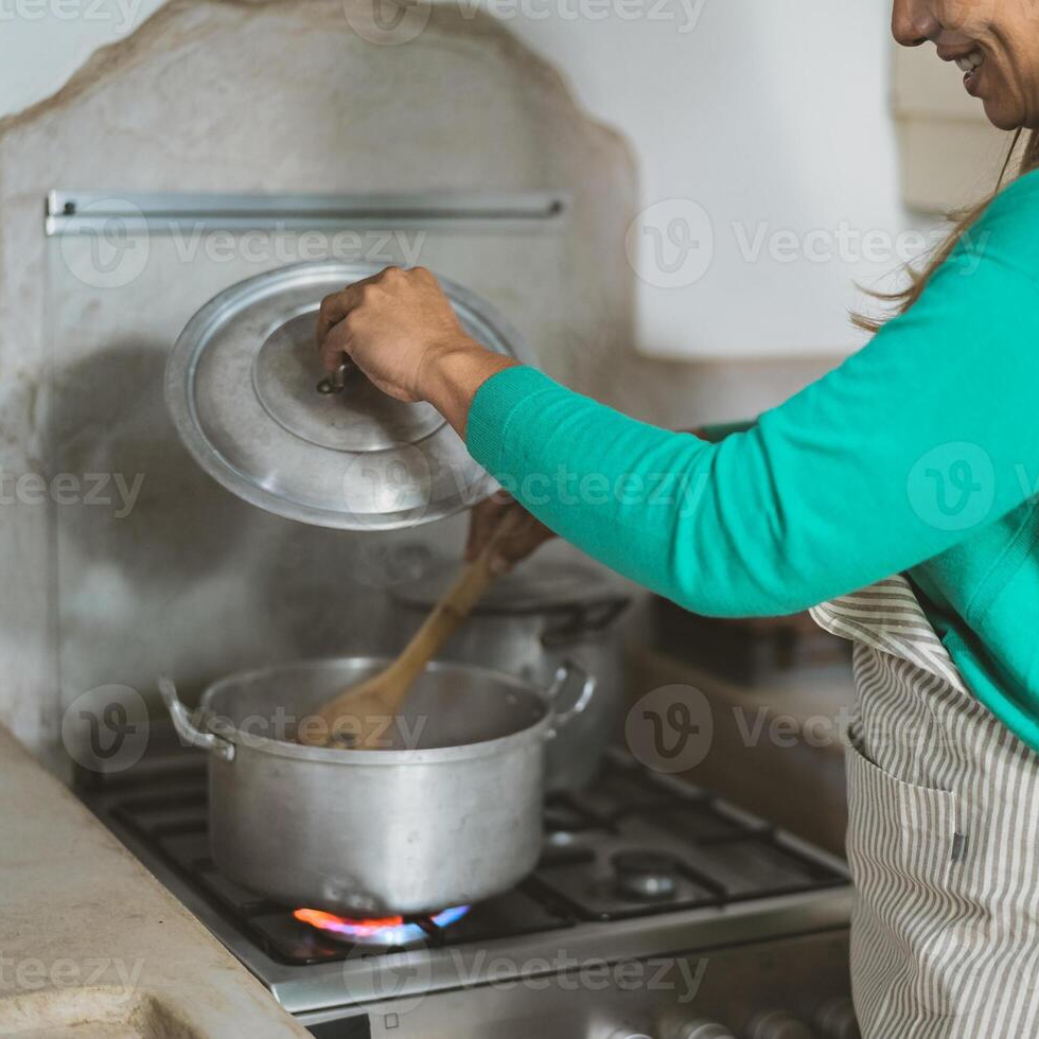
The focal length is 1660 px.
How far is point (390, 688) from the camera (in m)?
1.233
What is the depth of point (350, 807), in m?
1.104
